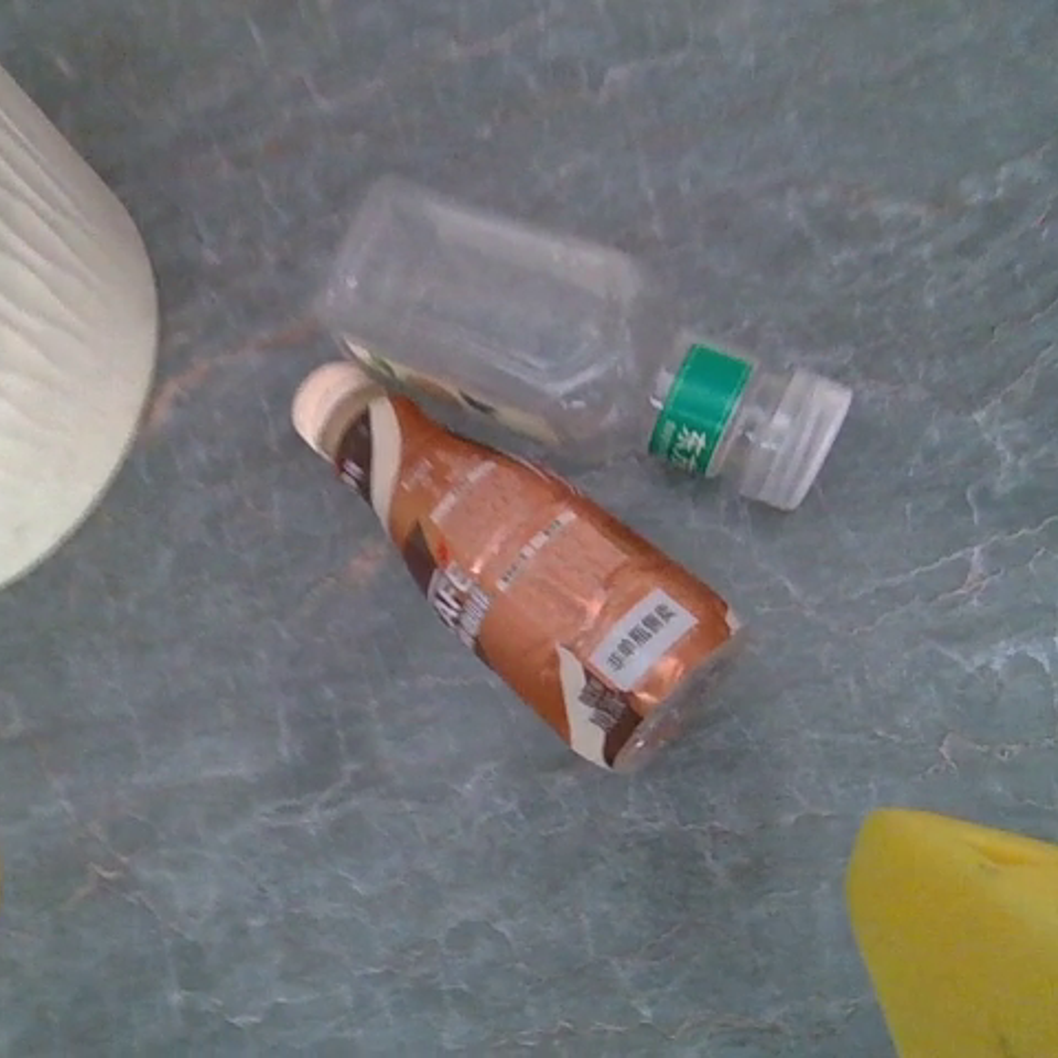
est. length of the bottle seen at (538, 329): 6.3 inches
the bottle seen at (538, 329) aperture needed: 2.4 inches
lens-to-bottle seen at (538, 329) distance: 10.1 inches
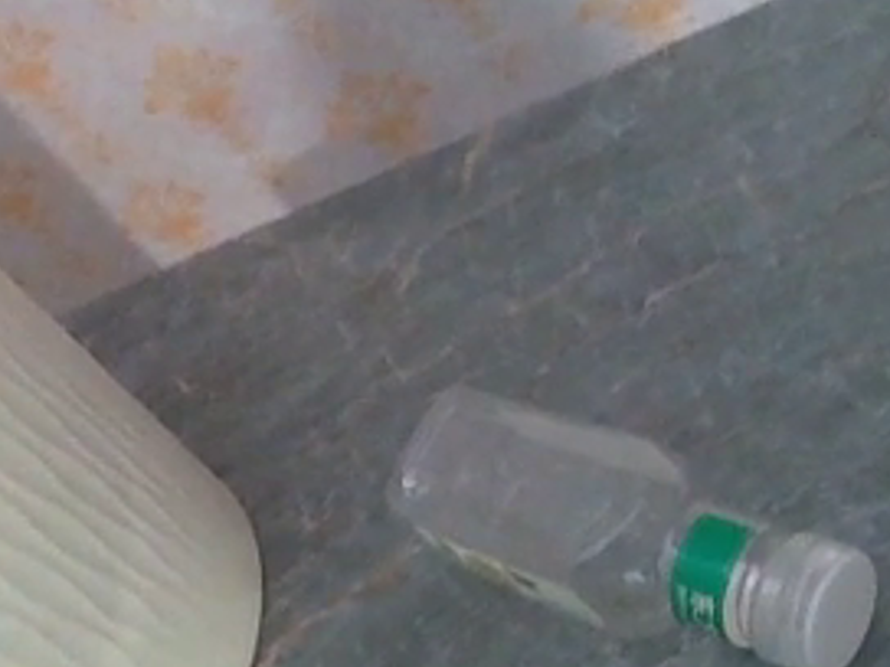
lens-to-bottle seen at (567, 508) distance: 16.4 inches
